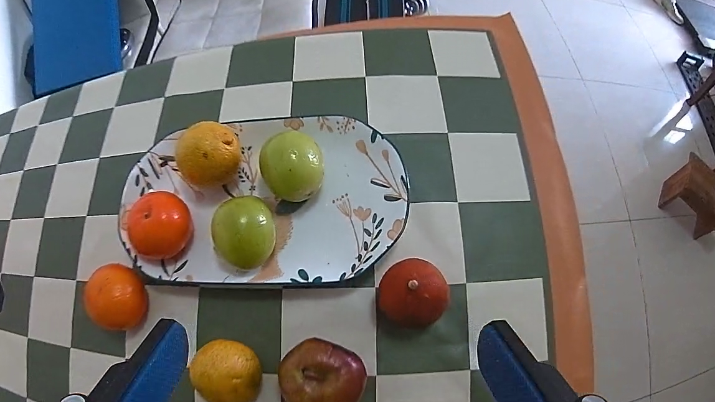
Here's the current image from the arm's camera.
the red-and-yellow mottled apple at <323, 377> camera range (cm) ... 25
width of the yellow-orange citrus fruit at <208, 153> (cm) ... 6
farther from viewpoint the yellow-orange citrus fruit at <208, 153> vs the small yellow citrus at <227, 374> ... yellow-orange citrus fruit
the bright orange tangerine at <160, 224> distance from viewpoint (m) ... 0.30
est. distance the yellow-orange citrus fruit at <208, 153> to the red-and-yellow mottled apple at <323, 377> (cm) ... 20
